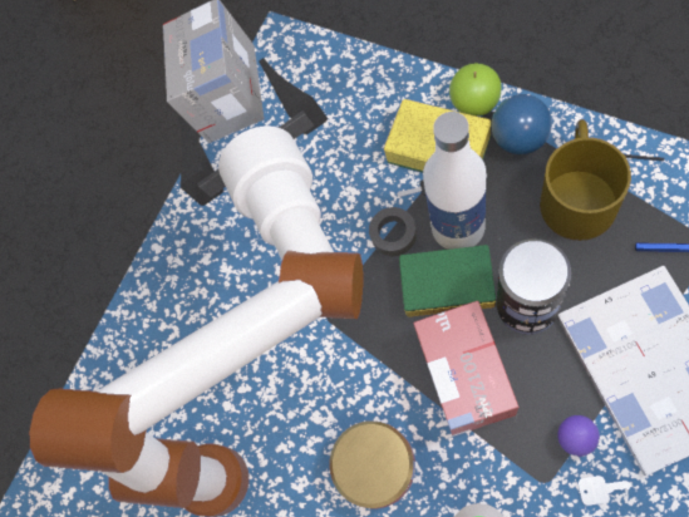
Depth reading at point (269, 98)? -> I'd estimate 95.9cm.
Depth reading at the box @ (466, 368)? -> I'd estimate 74.7cm.
Depth reading at the ball @ (579, 436)? -> I'd estimate 73.2cm.
Depth reading at point (178, 3)? -> I'd estimate 218.3cm.
Depth reading at point (84, 148)? -> I'd estimate 207.6cm.
Depth reading at point (114, 426)? -> I'd estimate 52.4cm.
Please report the distance between the lens and point (669, 83). -> Depth: 185.7cm.
How far back from the lens is point (119, 274)? -> 193.7cm, roughly.
